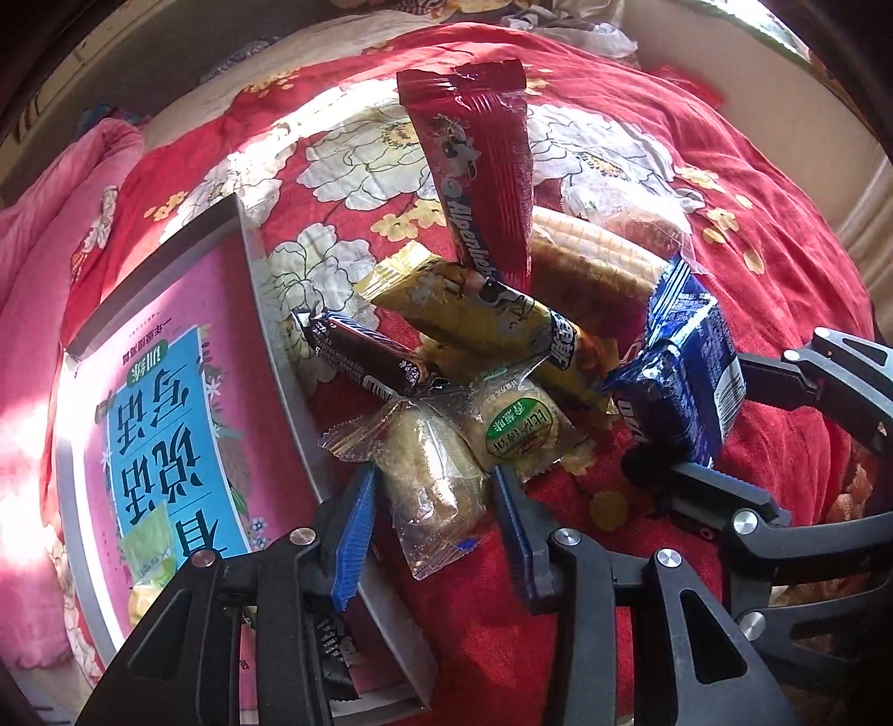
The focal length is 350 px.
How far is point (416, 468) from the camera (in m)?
0.10
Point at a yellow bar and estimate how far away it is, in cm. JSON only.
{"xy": [491, 321], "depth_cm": 11.0}
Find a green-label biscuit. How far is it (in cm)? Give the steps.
Position in the image: (517, 428)
Edge pixels: (472, 450), (552, 399)
Apparent size = sqrt((552 - 472)^2 + (450 - 399)^2) = 95 px
True size ≈ 3.0 cm
Distance = focal length * true size / apparent size = 350 * 3.0 / 95 = 11.1 cm
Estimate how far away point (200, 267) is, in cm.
19.6
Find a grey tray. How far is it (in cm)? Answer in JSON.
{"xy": [279, 358], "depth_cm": 13.8}
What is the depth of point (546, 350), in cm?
11.0
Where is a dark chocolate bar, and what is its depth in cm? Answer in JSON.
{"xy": [366, 358], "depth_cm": 12.8}
